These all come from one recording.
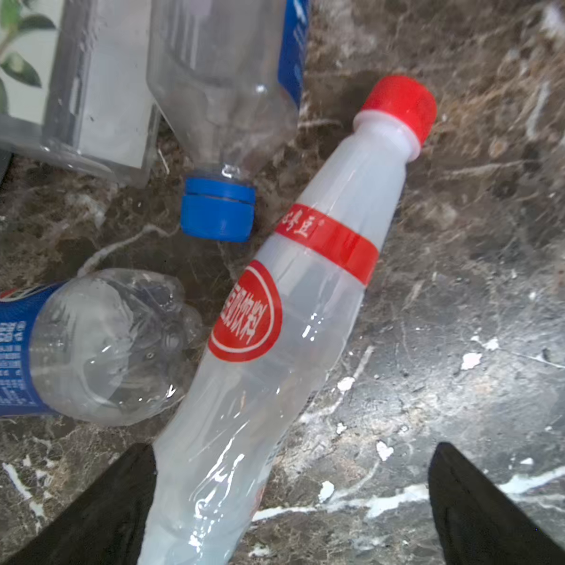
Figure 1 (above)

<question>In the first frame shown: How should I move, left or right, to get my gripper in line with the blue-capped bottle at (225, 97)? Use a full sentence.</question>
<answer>Aligning the TCP with the blue-capped bottle at (225, 97) requires a shift to the left.</answer>
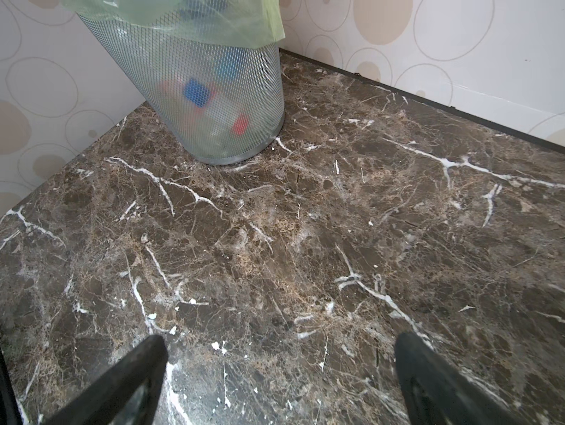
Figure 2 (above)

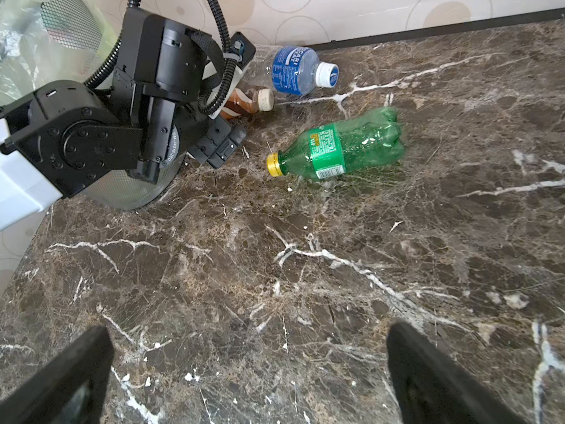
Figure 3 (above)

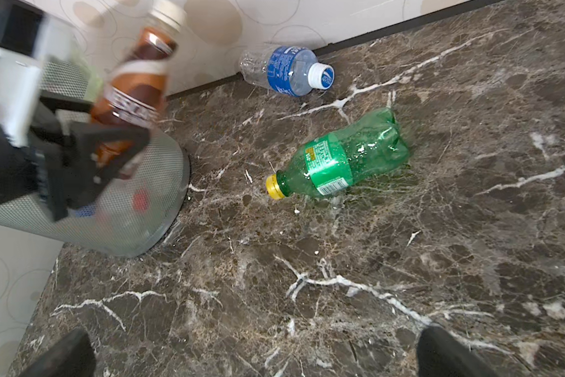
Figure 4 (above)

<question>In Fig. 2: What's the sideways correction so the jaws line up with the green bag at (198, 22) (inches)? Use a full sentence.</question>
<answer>Laterally, the green bag at (198, 22) lies away from the gripper tips by 3 inches left.</answer>
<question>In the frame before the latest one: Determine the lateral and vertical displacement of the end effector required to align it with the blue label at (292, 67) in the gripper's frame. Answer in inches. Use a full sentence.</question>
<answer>For a straight-on approach to the blue label at (292, 67), shift the end effector 3 inches right and 1 inch up.</answer>
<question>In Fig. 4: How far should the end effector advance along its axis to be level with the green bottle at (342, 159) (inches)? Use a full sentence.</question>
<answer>Only counting the approach direction, the green bottle at (342, 159) is forward of the fingertip plane by 10 inches.</answer>
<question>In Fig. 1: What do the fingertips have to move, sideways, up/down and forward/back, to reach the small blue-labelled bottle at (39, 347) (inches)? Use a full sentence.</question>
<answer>I can touch the small blue-labelled bottle at (39, 347) with my fingertips by moving 4 inches left, 1 inch up and 1 inch forward.</answer>
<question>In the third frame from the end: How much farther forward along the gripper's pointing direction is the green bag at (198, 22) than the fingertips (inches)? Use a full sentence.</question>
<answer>The approach depth from the fingertips to the green bag at (198, 22) is about 9 inches.</answer>
